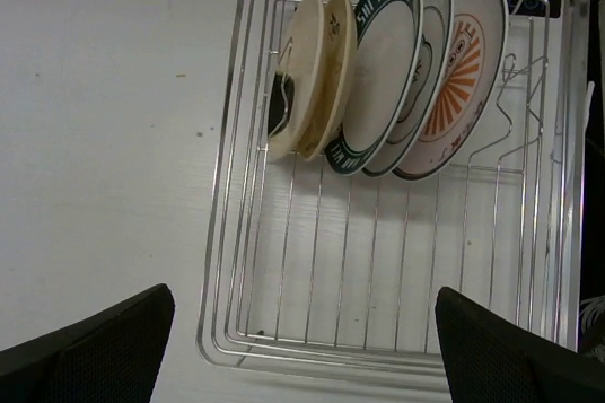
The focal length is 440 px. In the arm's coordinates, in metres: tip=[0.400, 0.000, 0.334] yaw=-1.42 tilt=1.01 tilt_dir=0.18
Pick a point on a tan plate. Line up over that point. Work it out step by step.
Tan plate: pixel (321, 77)
Spot straight below the gripper: (332, 300)
Offset right in the image ≈ -0.006 m
Offset up in the image ≈ 0.186 m
Image right, in the arm's axes = (cos(yaw), sin(yaw)) = (cos(-1.42), sin(-1.42)) = (0.150, -0.989)
Image up, in the arm's axes = (-sin(yaw), cos(yaw)) = (0.989, 0.150)
Move = offset right × image right + offset up × image up = -0.006 × (0.150, -0.989) + 0.186 × (0.989, 0.150) = (0.183, 0.034) m
Goal = tip + move = (0.400, 0.000) + (0.183, 0.034) = (0.583, 0.034) m
Length of the move = √(0.183² + 0.034²) = 0.186 m
Lined up before moving (within 0.02 m)? 0.186 ≥ 0.02, so no
